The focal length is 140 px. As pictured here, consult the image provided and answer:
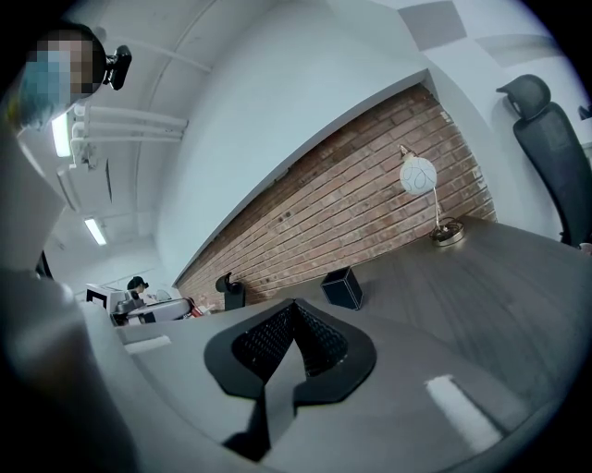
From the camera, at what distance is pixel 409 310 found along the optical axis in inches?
10.10

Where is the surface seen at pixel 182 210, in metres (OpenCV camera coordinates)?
(-1.417, -0.277, 1.448)

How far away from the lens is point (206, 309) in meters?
1.492

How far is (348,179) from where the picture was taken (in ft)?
2.184

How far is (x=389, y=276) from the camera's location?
439 millimetres

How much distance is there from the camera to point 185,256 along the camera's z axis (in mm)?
1680

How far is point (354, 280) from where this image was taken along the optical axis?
0.421 m

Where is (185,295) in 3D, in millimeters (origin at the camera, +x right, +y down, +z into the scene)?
(-2772, 1571, 2773)

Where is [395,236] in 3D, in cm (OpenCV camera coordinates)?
(48.5, 2.3, 60.4)

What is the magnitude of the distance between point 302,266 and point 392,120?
0.973 meters

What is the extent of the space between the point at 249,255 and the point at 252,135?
2.942ft

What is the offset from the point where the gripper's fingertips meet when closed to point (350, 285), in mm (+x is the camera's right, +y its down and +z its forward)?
(166, 107, 281)

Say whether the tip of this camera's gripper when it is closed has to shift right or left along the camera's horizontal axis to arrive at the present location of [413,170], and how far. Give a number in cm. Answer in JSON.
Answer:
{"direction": "right", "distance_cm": 38.3}

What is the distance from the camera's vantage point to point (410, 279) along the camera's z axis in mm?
356

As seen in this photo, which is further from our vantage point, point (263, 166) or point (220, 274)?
point (220, 274)

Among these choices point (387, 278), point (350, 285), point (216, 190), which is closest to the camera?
point (350, 285)

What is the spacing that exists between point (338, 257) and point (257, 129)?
2.933 feet

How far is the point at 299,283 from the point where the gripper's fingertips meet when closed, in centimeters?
87.9

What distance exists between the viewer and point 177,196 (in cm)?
150.4

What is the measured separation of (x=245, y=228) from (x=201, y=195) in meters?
0.580

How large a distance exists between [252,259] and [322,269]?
1.960ft

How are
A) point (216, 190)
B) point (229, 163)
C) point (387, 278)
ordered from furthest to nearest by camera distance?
point (216, 190) → point (229, 163) → point (387, 278)

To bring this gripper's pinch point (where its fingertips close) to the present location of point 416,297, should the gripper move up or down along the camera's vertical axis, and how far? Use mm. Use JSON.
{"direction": "down", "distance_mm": 115}

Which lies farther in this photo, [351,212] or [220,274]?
[220,274]

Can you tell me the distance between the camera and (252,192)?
0.840 metres

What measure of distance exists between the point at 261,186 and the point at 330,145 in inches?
18.16

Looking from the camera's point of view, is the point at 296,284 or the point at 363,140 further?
the point at 296,284
